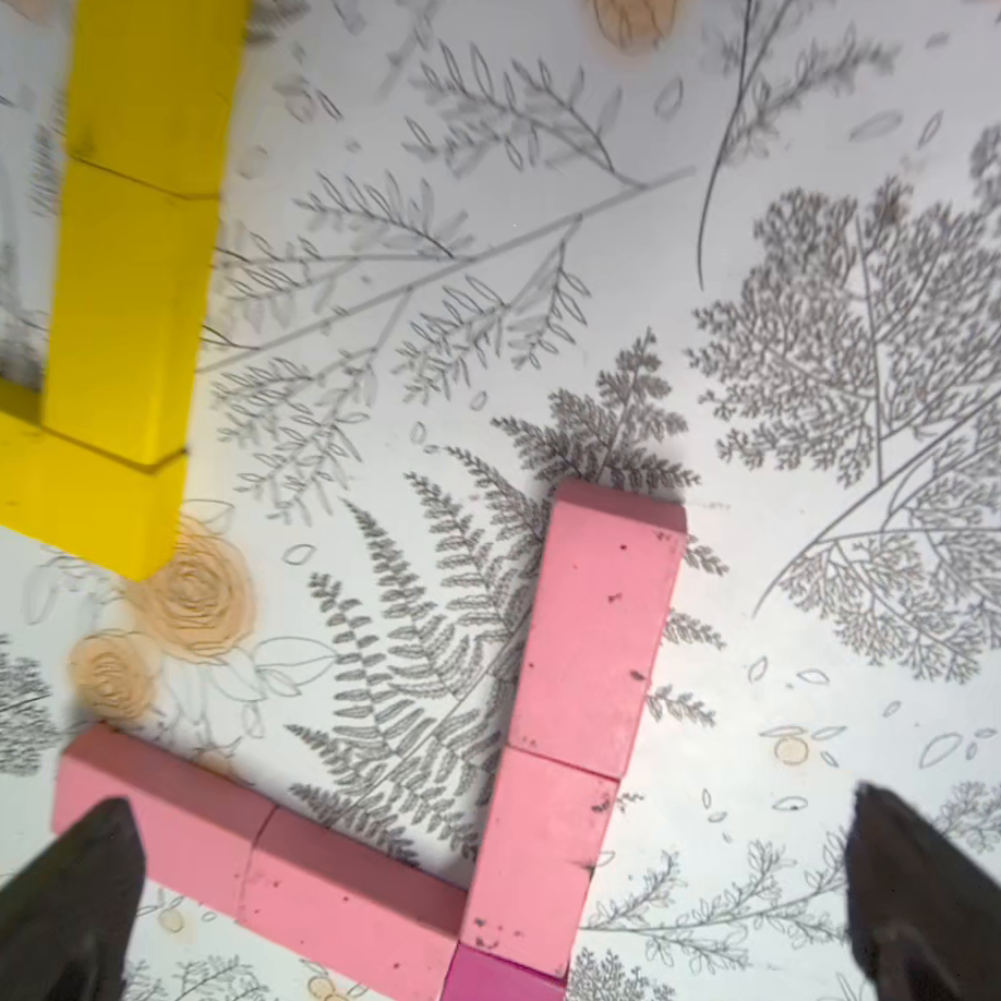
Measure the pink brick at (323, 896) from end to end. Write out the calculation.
Actual size: about 6.1 cm
Endpoints: (251, 864), (452, 956)
Size in the image = sqrt((452 - 251)^2 + (956 - 864)^2) = 221 px
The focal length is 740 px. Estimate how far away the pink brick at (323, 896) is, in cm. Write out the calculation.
Distance from the camera = focal length * actual size / size in the image = 740 * 6.1 / 221 = 20.4 cm
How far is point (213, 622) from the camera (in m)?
0.21
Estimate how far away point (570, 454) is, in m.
0.18
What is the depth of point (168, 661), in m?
0.22
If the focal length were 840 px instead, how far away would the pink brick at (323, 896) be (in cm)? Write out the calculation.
Distance from the camera = focal length * actual size / size in the image = 840 * 6.1 / 221 = 23.2 cm
